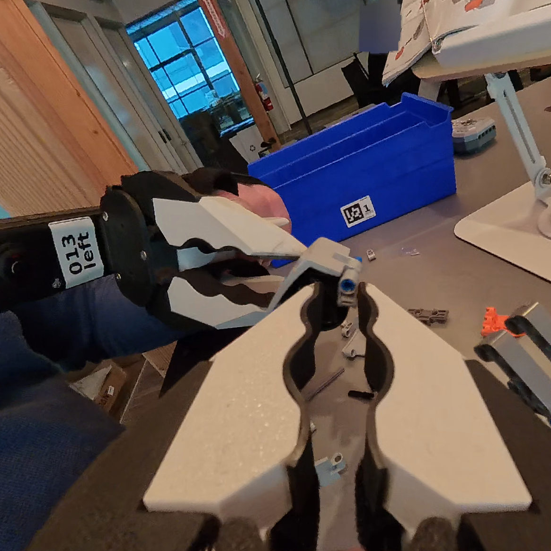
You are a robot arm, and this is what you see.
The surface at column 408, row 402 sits 0.08 meters from the camera.
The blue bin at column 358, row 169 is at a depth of 0.47 meters.
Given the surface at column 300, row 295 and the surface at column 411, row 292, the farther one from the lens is the surface at column 411, row 292.
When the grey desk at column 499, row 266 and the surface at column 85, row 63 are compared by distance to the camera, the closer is the grey desk at column 499, row 266.
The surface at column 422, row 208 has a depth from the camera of 0.49 meters.
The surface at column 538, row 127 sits 0.54 meters from the camera.
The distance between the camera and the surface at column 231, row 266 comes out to 0.26 meters.
